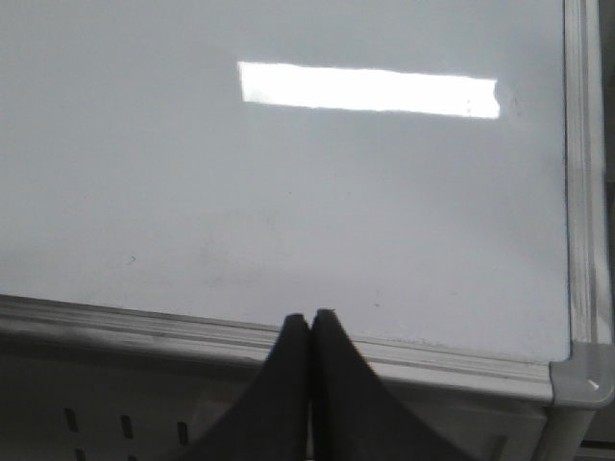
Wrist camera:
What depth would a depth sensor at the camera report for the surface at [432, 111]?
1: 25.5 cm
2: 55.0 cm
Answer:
1: 25.5 cm
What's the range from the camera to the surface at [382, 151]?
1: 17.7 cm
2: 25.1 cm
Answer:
2: 25.1 cm
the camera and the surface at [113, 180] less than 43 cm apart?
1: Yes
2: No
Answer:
1: Yes
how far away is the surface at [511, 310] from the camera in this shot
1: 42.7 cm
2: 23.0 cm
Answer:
2: 23.0 cm
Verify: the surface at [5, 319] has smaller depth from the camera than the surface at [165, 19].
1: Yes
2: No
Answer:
1: Yes
